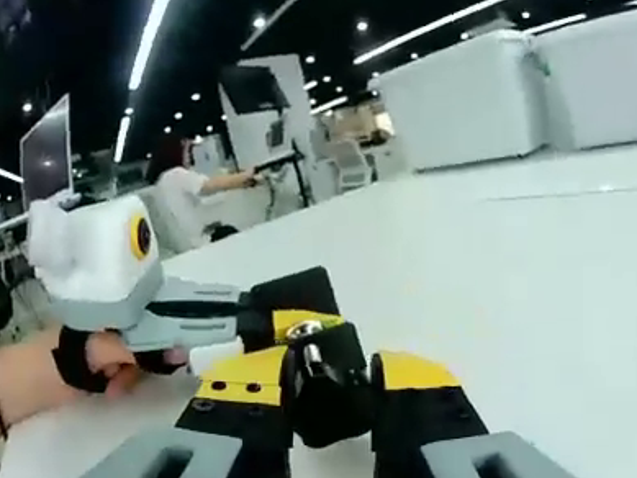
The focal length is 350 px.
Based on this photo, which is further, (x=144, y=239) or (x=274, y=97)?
(x=274, y=97)

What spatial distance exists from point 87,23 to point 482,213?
351.5 centimetres

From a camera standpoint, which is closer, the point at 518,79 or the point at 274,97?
the point at 518,79

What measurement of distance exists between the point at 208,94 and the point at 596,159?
5053 mm

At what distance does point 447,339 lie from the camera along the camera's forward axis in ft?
0.630

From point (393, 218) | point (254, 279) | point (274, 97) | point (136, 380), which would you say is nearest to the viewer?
point (136, 380)

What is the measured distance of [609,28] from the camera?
35.6 cm

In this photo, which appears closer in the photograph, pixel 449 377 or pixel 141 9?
pixel 449 377

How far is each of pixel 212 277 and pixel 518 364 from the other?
401 mm

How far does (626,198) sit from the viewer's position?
258 mm

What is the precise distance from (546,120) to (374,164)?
2558 mm

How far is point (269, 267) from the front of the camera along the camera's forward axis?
1.458 ft

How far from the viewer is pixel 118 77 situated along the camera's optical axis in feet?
11.042

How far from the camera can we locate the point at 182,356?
0.572ft

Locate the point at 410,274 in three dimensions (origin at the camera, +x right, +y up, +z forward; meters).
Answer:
(0.081, -0.033, 0.302)

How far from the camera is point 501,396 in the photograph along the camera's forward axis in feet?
0.430

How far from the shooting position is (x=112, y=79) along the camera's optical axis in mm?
3325

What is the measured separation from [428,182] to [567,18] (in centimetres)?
485.1

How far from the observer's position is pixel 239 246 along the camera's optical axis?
2.004 feet

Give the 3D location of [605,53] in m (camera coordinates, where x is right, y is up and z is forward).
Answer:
(0.522, 0.311, 0.392)

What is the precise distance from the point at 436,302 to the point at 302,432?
16.0 centimetres

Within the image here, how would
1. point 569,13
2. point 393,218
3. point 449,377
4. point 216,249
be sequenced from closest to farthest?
point 449,377 → point 393,218 → point 216,249 → point 569,13

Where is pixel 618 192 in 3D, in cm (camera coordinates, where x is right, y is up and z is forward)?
(34.1, 3.7, 28.2)
